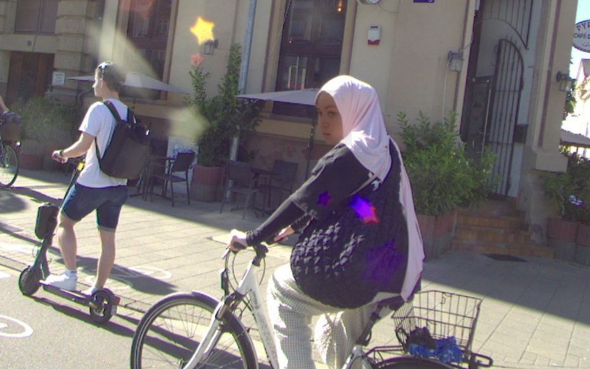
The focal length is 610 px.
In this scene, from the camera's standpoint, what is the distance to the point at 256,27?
11.5 metres

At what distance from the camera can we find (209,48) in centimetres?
1164

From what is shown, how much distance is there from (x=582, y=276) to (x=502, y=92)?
3.62 meters

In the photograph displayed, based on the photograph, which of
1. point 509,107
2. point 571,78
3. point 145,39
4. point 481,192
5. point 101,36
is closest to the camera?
point 481,192

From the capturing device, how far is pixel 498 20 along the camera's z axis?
458 inches

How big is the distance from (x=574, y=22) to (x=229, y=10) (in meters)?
6.23

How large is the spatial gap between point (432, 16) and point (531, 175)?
10.4 feet

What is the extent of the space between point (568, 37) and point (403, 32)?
9.76ft

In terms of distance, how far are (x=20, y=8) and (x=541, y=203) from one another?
13199 millimetres

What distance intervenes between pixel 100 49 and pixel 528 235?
9654 mm

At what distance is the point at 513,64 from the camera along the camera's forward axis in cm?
1113

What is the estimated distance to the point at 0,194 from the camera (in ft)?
30.3

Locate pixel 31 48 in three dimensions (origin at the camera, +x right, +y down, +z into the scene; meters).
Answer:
(-6.63, -3.30, 14.72)

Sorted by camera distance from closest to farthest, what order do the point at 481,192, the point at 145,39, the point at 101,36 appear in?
the point at 481,192 → the point at 101,36 → the point at 145,39

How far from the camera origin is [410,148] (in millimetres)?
2503

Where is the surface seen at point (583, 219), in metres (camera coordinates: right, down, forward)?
(4.85, 0.54, 10.66)

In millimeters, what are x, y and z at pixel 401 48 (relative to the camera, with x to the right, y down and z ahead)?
(1748, -2178, 10046)

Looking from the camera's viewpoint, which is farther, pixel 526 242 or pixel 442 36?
pixel 526 242

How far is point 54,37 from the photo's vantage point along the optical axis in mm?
14636

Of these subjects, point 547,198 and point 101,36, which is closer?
point 547,198

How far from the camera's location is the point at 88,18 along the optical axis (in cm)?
1352

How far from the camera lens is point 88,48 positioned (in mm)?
13618

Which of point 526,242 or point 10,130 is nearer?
point 10,130
